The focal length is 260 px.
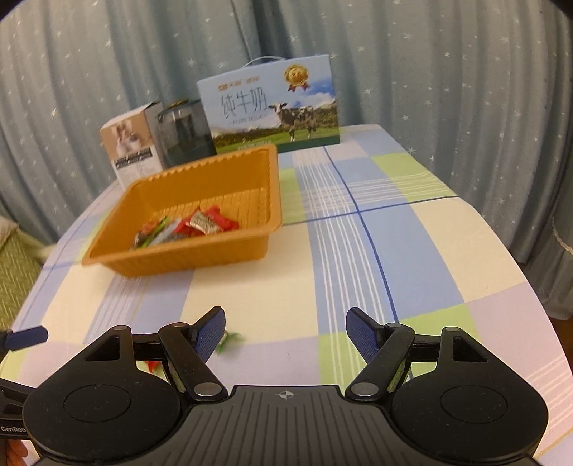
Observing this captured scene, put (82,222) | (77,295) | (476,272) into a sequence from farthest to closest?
(82,222)
(77,295)
(476,272)

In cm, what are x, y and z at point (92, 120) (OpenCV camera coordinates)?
(-64.8, -42.7, 64.9)

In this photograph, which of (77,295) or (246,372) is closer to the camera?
(246,372)

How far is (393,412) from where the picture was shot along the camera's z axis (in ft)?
0.156

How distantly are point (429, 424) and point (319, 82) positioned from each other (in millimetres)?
561

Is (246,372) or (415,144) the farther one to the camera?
(415,144)

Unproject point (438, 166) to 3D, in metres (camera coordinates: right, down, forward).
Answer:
(0.524, -0.281, 0.784)

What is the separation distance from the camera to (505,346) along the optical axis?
166 millimetres

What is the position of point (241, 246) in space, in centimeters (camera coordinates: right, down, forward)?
(-4.7, -0.1, 28.6)

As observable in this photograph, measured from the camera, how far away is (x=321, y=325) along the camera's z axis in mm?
235

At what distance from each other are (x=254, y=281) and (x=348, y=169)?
0.275 meters

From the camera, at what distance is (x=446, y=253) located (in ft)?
0.873

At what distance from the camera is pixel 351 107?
2.189 ft

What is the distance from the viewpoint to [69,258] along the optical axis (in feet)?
1.337

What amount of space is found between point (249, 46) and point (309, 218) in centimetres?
50.2

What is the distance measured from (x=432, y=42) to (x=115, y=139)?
87.1cm

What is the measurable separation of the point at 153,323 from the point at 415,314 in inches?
10.76

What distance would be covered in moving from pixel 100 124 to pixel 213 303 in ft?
2.661

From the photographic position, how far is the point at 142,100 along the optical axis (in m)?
0.636

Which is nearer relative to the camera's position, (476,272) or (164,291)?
(476,272)

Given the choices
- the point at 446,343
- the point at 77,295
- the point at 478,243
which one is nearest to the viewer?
the point at 446,343

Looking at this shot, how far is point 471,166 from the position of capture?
0.836m

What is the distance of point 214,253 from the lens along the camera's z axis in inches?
11.49
